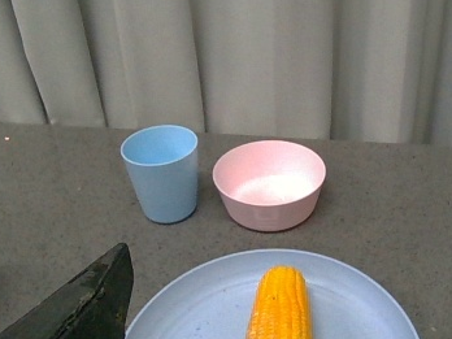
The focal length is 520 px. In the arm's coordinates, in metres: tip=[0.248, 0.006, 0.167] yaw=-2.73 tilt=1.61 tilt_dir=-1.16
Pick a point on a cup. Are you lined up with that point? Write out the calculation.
Cup: at (155, 179)
Spot straight below the gripper: below the image
Gap right in the image ≈ -0.152 m
Gap up in the image ≈ 0.357 m
Image right, in the arm's axes = (cos(yaw), sin(yaw)) = (cos(-2.73), sin(-2.73)) = (-0.916, -0.400)
Image up, in the arm's axes = (-sin(yaw), cos(yaw)) = (0.400, -0.916)
Move = gap right × image right + gap up × image up = -0.152 × (-0.916, -0.400) + 0.357 × (0.400, -0.916) = (0.282, -0.266) m
Target = tip + move = (0.248, 0.006) + (0.282, -0.266) = (0.530, -0.260) m
Length of the move = √(0.282² + (-0.266)²) = 0.388 m
Lined up (within 0.02 m)? 0.388 ≥ 0.02, so no
